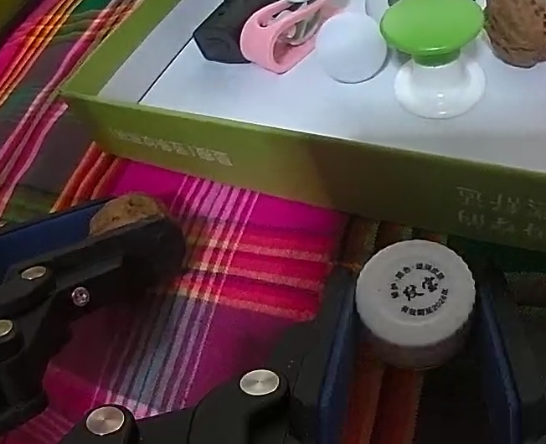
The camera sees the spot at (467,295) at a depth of 10.4 cm.
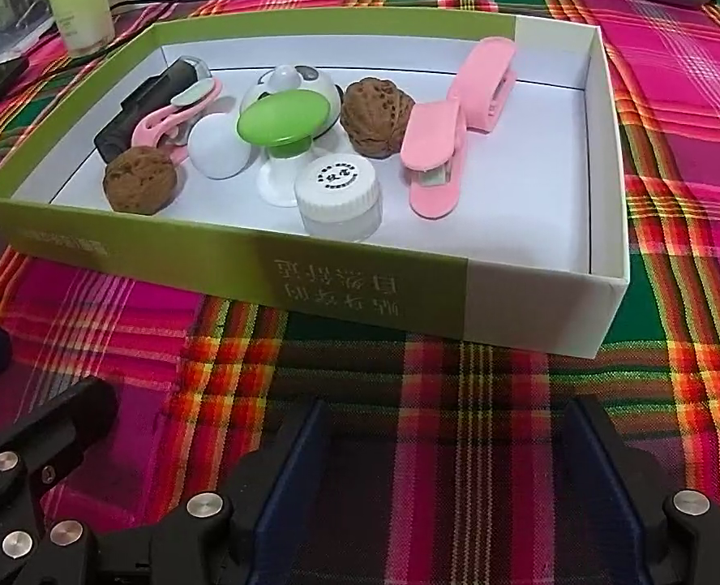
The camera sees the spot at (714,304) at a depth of 12.9 cm.
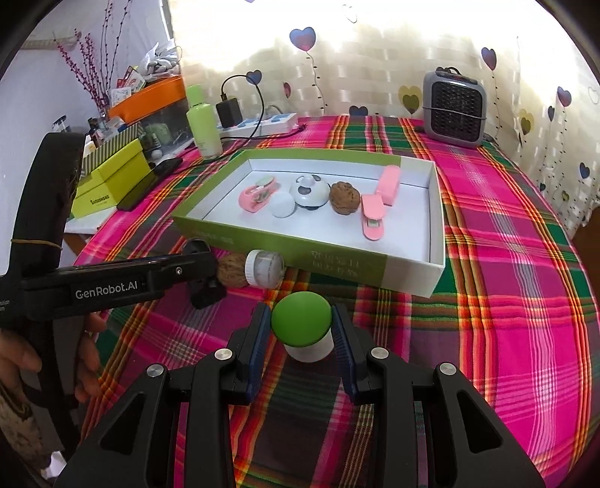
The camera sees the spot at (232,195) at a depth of 27.6 cm.
